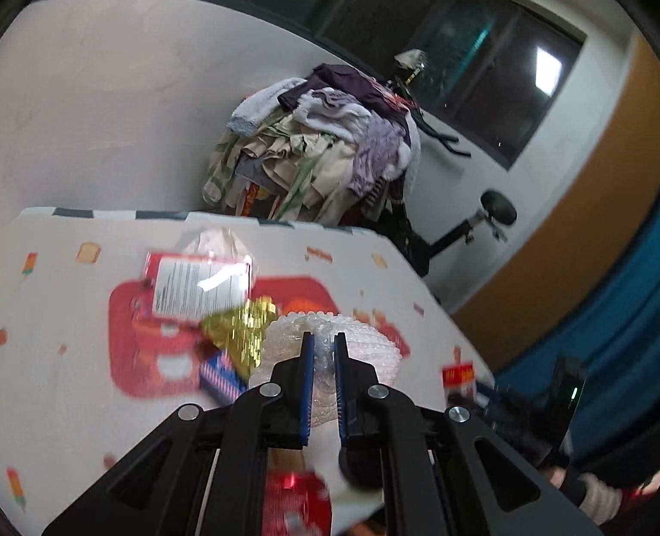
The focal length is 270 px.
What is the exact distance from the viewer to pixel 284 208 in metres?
0.837

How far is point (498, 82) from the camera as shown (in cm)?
108.9

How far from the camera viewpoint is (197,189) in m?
1.090

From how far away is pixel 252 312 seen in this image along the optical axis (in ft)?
1.049

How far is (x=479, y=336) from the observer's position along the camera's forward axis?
90.1 cm

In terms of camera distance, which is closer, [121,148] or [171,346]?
[171,346]

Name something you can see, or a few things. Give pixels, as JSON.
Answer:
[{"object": "foam net", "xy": [358, 351]}]

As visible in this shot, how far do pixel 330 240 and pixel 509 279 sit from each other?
67.5cm

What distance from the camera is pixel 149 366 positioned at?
249mm

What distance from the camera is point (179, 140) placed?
85.9 cm

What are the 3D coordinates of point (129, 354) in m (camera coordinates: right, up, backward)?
(-0.243, -0.105, -0.242)

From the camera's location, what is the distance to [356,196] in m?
0.905

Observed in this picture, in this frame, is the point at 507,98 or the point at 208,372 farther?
the point at 507,98

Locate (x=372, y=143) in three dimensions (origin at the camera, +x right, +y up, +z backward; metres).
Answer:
(0.150, 0.428, -0.838)

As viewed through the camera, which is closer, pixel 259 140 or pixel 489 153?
pixel 259 140

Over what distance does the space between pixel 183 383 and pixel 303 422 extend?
0.271 m

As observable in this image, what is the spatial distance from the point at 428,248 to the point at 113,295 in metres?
1.271

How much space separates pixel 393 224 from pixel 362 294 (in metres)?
0.842
